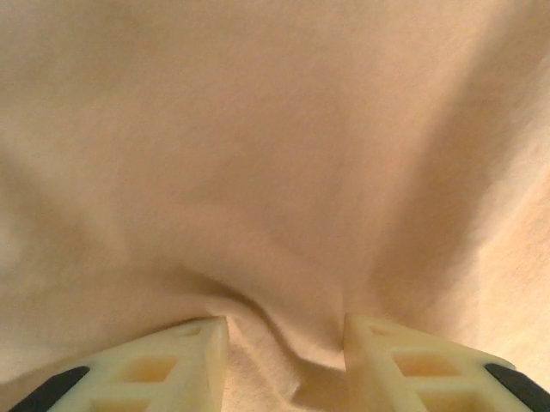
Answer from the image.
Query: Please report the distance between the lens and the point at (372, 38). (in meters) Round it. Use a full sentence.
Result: The estimated depth of the point at (372, 38) from the camera is 0.07 meters.
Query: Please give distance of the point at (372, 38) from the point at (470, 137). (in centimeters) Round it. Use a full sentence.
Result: Measured in 3D, the distance from the point at (372, 38) to the point at (470, 137) is 3 centimeters.
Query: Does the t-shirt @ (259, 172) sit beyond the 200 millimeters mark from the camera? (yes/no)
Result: No.
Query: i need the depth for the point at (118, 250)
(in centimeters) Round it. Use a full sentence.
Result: In this image, the depth of the point at (118, 250) is roughly 8 centimeters.
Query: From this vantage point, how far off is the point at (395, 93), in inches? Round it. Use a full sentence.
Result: The range from the camera to the point at (395, 93) is 3 inches.
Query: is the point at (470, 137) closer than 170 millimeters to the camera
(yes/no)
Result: Yes.
